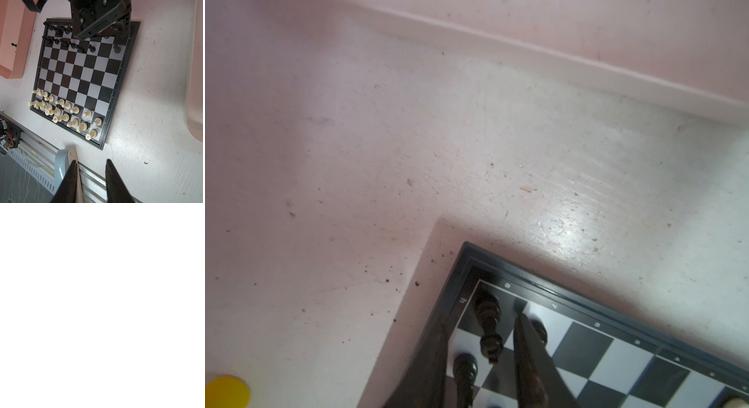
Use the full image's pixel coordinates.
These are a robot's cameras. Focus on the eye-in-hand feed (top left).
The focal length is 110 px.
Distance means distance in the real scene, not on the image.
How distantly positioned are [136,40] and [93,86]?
124 mm

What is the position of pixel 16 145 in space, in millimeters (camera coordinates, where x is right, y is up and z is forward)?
(-304, -148, 376)

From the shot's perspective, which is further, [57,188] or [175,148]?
[57,188]

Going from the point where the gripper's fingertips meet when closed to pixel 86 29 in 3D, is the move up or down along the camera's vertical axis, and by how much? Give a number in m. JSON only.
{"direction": "up", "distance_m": 0.129}

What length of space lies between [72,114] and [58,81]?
0.090 meters

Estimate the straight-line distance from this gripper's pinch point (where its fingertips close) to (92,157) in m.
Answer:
0.205

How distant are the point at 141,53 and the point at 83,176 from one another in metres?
0.304

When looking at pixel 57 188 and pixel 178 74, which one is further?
pixel 57 188

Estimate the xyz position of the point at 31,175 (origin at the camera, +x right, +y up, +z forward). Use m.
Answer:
(-0.233, -0.232, 0.357)

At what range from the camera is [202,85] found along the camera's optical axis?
0.204 meters

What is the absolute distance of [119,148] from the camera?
258 millimetres

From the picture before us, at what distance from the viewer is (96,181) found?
27.9cm

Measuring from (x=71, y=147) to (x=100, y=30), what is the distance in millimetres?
269

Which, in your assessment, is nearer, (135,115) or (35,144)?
(135,115)

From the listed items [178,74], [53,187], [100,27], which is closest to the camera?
[100,27]

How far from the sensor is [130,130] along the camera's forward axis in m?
0.248

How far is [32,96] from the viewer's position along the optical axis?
12.66 inches

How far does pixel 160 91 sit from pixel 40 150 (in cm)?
36.4

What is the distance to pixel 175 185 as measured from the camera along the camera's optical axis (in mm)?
224

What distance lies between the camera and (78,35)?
0.456 ft

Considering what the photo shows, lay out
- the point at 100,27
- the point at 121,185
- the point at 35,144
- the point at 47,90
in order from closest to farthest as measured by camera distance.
1. the point at 121,185
2. the point at 100,27
3. the point at 47,90
4. the point at 35,144

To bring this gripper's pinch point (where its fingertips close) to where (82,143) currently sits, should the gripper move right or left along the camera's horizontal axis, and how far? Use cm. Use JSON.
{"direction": "left", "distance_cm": 4.0}

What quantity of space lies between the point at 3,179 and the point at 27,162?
0.599ft

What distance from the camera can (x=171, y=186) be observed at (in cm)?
22.5

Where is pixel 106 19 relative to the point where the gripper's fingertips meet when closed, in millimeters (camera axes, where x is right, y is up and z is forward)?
(15, 133, 30)

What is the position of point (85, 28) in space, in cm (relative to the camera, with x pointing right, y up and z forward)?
(-1.9, 7.9, 13.1)

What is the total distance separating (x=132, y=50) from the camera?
0.243 meters
